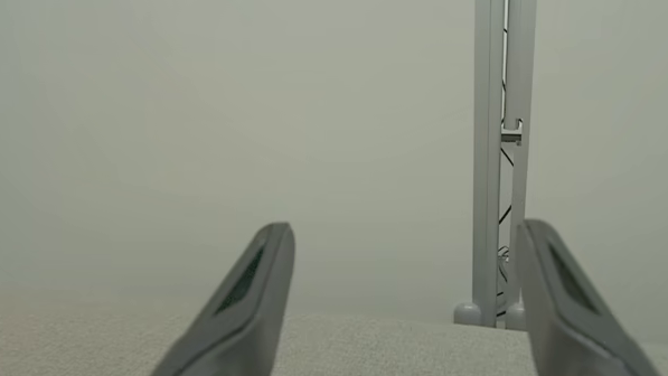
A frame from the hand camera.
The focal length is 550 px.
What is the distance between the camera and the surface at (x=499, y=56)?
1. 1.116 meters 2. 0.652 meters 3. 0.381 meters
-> 2
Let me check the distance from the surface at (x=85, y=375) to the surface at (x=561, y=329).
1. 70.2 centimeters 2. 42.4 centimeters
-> 2
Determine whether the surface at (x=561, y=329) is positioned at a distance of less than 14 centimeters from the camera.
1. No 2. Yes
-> 2
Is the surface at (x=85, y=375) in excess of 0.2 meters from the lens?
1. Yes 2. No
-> 1
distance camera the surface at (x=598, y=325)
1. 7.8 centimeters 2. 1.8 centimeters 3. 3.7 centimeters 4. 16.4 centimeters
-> 1
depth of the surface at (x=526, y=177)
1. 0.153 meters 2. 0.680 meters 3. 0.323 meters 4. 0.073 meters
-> 2
